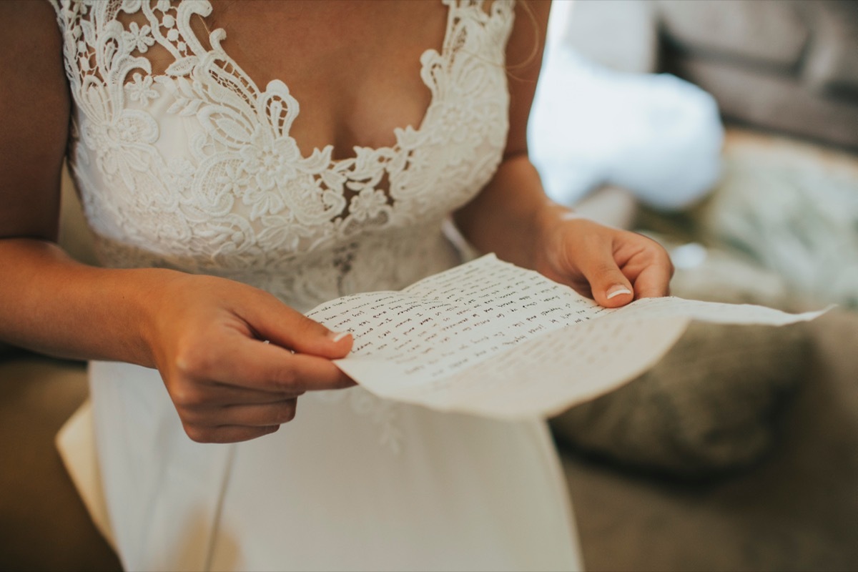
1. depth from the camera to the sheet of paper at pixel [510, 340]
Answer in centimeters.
48 cm.
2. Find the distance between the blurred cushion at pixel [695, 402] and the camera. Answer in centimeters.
105 cm.
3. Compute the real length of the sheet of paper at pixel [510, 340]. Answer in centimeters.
27 cm.
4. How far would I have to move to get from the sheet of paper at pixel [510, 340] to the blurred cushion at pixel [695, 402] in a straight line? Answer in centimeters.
64 cm.
